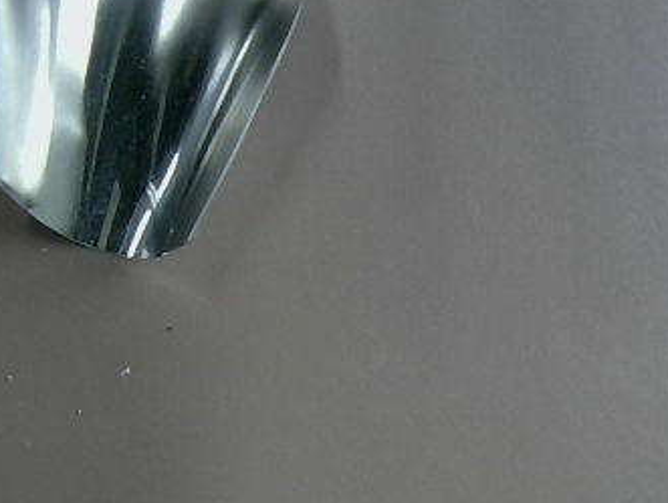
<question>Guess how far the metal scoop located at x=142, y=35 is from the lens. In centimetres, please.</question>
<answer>Estimated at 30.9 centimetres.</answer>
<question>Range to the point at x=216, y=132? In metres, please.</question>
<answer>The depth is 0.306 metres.</answer>
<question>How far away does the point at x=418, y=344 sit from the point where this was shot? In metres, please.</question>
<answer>Roughly 0.320 metres.</answer>
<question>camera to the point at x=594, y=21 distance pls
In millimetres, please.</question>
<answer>Its depth is about 327 millimetres.</answer>
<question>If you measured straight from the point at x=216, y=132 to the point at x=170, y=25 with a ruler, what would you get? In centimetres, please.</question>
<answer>~3.7 centimetres</answer>
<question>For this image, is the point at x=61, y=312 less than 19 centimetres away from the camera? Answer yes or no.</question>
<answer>no</answer>
